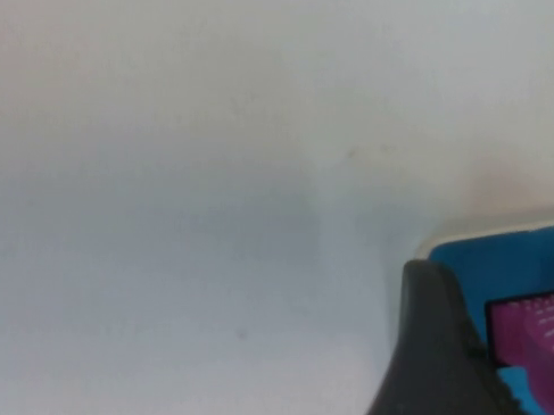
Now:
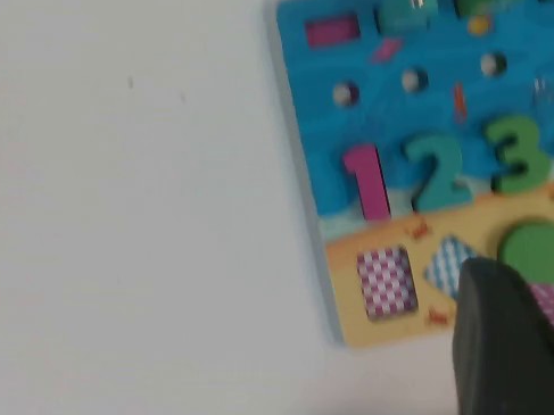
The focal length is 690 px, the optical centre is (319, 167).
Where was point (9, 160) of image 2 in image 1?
out of view
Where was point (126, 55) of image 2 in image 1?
[9, 354]
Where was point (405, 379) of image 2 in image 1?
out of view
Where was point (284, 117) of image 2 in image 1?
out of view
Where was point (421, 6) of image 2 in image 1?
out of view
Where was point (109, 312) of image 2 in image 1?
out of view
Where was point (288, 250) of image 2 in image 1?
out of view
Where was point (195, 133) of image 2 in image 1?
out of view
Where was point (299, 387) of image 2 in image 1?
out of view
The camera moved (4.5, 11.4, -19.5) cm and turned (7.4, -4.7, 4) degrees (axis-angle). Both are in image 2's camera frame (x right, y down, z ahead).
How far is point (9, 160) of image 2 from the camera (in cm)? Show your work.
Match in image 1: out of view, so can't triangulate
Estimated depth ≈ 33.2 cm
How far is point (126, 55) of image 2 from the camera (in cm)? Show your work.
Match in image 1: (9, 354)
Lens distortion: small
With the camera's turn undone = (9, 354) rotated by (-7.4, 4.7, -4) degrees = (79, 466)
Disparity in y = 466 − 55 = 411 px
Pixels from centre = 466 − 167 = 299 px
Depth = (focal length × move down − pixels from centre × move ahead) / disparity = (690 × 11.4 − 299 × (-19.5)) / 411 = (7866 − (-5830.5)) / 411 = 13696.5 / 411 = 33.3 cm
